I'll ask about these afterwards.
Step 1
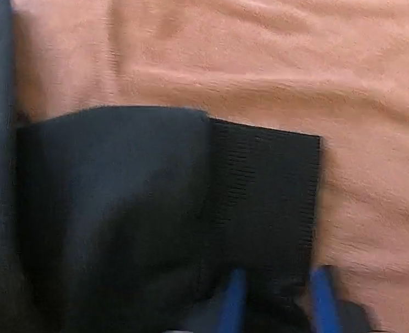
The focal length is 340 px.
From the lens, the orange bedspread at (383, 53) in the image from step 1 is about 5.2 in away.
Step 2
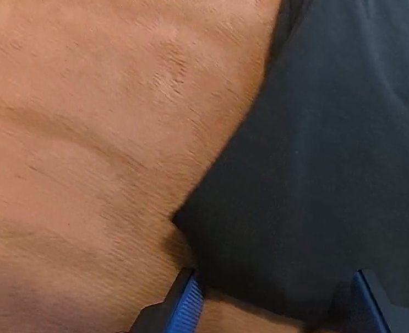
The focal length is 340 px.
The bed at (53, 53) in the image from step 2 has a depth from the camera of 4.5 in.
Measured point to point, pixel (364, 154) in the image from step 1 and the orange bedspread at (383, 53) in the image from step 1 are 2.0 in apart.
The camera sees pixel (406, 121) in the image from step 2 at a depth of 6.6 in.
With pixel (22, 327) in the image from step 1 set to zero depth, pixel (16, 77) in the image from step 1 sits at 2.4 in.
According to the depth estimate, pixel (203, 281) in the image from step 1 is 4.2 in from the camera.
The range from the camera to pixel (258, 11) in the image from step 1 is 5.8 in.
